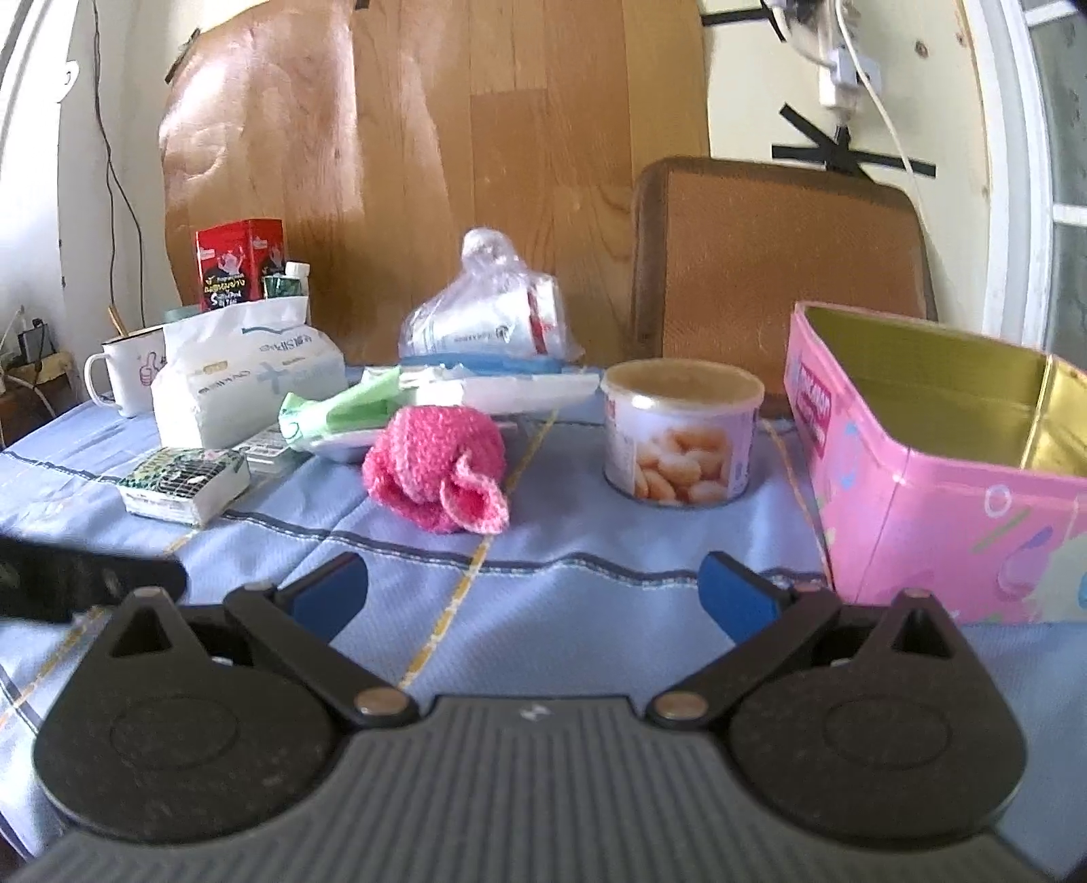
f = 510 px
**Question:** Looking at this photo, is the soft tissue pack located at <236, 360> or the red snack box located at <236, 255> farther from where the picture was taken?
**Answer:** the red snack box

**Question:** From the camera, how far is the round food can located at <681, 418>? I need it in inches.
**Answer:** 9.0 inches

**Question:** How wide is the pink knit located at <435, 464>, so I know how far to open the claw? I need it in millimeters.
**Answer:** 63 millimeters

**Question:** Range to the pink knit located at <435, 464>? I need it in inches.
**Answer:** 7.9 inches

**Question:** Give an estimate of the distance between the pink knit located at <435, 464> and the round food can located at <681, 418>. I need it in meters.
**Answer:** 0.113 meters

